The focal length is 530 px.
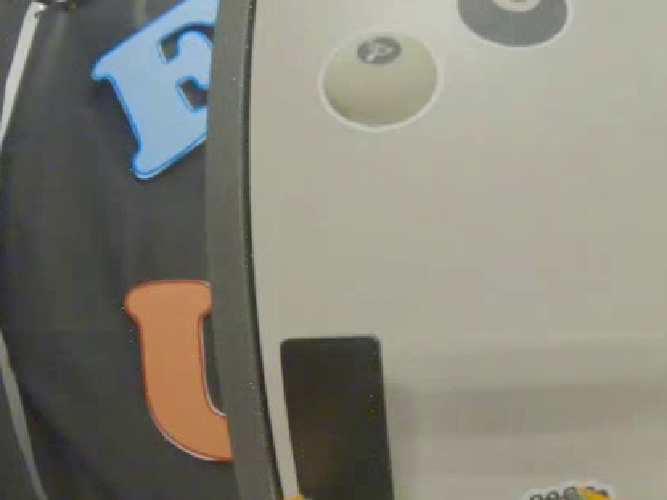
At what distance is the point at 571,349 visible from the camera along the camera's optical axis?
0.157 meters

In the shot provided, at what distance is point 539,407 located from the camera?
0.519 feet

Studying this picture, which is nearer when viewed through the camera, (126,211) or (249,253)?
(249,253)

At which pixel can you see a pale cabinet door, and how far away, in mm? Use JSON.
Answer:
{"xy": [634, 359], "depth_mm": 151}

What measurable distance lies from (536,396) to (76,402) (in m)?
0.903

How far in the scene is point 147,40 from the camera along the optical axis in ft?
2.866

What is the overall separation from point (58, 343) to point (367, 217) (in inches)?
34.60

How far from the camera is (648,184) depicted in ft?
0.503

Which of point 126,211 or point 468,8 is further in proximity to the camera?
point 126,211

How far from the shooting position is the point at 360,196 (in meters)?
0.178

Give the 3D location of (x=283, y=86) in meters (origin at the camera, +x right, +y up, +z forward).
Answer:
(-0.020, 0.070, 0.189)

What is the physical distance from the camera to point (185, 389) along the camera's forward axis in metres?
0.773

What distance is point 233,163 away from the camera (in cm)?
19.0

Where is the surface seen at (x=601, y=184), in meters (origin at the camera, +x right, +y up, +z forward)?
(0.087, 0.027, 0.158)

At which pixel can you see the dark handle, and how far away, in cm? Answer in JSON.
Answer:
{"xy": [346, 492], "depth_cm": 14.7}

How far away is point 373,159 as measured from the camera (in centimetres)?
17.8

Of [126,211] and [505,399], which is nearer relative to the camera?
[505,399]

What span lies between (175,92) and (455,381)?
82.5 centimetres

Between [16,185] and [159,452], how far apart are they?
65.7 cm
